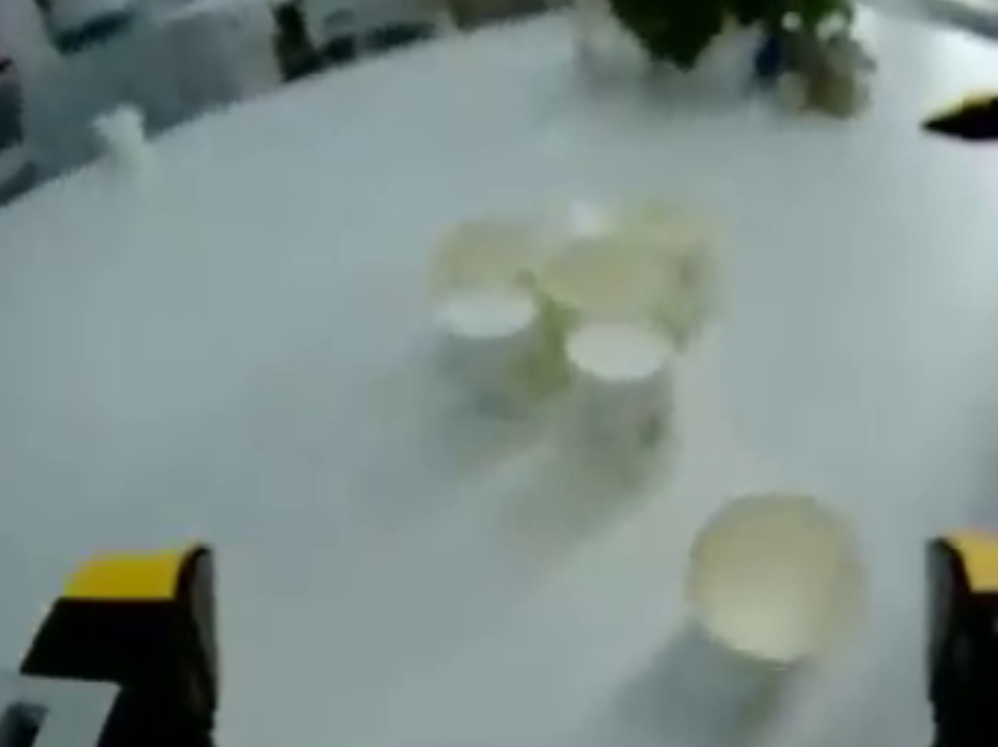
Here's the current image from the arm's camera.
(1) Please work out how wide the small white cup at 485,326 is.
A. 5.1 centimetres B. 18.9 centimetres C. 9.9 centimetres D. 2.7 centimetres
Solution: A
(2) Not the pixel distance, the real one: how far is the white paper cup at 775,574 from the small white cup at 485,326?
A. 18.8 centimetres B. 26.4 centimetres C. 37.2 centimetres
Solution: A
